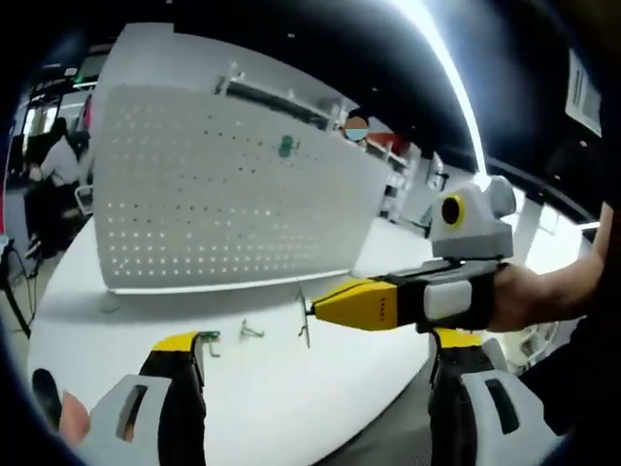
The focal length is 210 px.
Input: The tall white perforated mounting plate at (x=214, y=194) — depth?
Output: 32.2 centimetres.
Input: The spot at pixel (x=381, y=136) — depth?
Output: 355.7 centimetres.
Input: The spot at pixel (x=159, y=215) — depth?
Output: 27.2 centimetres.
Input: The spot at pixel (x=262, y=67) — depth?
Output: 209.0 centimetres.
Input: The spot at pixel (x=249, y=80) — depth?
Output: 210.2 centimetres.
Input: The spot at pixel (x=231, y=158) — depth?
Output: 31.2 centimetres.
